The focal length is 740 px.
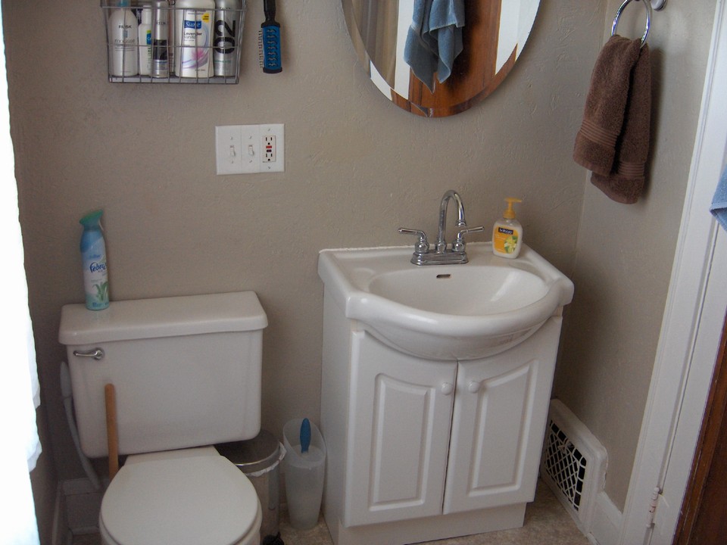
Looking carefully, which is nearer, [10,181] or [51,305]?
[10,181]

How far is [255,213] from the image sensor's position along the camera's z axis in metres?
1.87

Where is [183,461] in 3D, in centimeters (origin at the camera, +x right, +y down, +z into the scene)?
(-42, 44, 173)

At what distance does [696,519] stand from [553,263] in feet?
2.55

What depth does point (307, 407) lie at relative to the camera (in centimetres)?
212

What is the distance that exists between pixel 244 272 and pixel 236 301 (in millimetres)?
95

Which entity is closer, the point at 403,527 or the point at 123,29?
the point at 123,29

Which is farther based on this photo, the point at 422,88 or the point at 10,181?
the point at 422,88

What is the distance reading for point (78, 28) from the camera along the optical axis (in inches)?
63.4

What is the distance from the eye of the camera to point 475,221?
2047 mm

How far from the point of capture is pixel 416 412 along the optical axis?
1812 mm

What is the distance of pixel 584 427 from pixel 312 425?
0.79 metres

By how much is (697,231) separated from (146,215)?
1.27 m

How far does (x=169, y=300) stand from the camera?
6.06 ft

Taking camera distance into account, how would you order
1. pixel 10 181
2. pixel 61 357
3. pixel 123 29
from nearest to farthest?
pixel 10 181 → pixel 123 29 → pixel 61 357

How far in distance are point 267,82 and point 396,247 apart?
1.82ft

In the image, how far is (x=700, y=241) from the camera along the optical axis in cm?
159

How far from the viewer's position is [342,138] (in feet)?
6.12

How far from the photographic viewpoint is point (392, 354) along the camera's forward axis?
1.74m

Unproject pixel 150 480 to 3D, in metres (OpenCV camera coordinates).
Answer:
(-0.48, 0.47, 1.66)

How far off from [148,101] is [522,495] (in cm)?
141

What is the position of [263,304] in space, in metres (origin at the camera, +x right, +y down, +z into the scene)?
(-0.27, 0.09, 1.96)

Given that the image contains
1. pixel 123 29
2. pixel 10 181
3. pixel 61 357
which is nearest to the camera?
pixel 10 181
